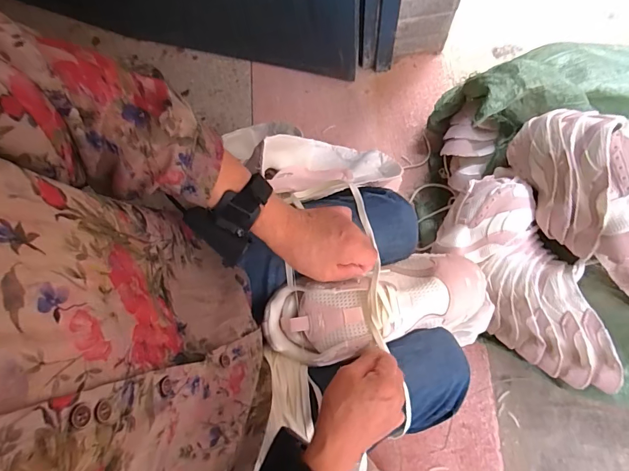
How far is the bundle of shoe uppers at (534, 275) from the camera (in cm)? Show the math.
Edges: (472, 181), (614, 393)
Physical size ~ 44.5 cm
Size in the image = sqrt((614 - 472)**2 + (393 - 181)**2) = 255 px
Focal length ~ 390 px
Depth = focal length * physical size / size in the image = 390 * 44.5 / 255 = 68.1 cm
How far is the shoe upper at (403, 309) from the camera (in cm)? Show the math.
Edges: (262, 326), (487, 293)
Physical size ~ 26.2 cm
Size in the image = sqrt((487 - 262)**2 + (326 - 293)**2) = 227 px
Depth = focal length * physical size / size in the image = 390 * 26.2 / 227 = 45.0 cm
